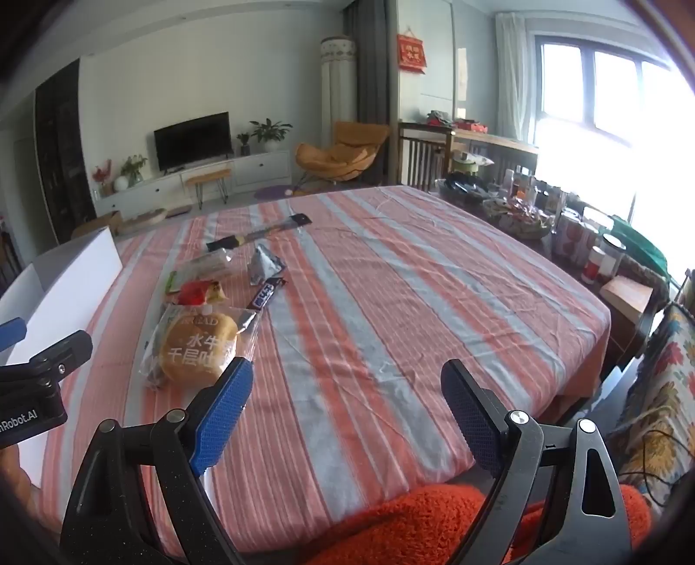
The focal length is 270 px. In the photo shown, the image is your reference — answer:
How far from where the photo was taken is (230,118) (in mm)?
2279

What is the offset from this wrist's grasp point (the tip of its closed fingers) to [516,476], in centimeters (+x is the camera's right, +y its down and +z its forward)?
(4.1, 1.0, -8.6)

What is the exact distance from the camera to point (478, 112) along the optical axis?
241.0 centimetres

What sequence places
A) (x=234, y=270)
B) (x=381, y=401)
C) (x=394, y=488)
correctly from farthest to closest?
(x=234, y=270), (x=381, y=401), (x=394, y=488)

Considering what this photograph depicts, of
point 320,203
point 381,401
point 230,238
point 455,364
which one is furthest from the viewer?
point 320,203

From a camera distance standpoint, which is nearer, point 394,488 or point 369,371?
point 394,488

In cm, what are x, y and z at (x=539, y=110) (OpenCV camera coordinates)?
(228.5, -207.3, 197.6)

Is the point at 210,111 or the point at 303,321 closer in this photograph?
the point at 303,321

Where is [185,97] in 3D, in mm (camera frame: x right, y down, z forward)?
(-1702, -2040, 1940)

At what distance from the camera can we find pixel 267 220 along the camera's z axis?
1.869 ft

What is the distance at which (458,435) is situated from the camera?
185 millimetres

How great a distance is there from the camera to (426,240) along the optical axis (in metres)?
0.479

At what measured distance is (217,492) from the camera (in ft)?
0.470

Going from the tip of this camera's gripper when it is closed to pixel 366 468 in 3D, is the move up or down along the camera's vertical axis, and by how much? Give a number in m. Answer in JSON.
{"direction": "down", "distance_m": 0.100}

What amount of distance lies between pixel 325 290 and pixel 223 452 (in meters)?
0.237

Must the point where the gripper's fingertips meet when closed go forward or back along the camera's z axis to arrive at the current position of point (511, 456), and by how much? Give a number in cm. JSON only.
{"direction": "back", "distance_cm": 7.8}

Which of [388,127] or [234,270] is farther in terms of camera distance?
[388,127]

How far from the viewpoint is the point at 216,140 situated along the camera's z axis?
2.333m

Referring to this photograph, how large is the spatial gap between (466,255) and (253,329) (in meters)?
0.364

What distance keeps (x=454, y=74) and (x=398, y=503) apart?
332.5 centimetres

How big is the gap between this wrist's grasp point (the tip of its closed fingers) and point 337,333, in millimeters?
162

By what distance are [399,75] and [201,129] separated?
6.805 ft

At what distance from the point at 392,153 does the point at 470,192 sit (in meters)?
1.836

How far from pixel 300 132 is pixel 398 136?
1129mm

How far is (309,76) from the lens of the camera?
2306 mm

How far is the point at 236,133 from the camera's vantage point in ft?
7.819

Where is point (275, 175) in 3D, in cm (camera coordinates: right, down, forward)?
(-74.7, -121.1, 265.7)
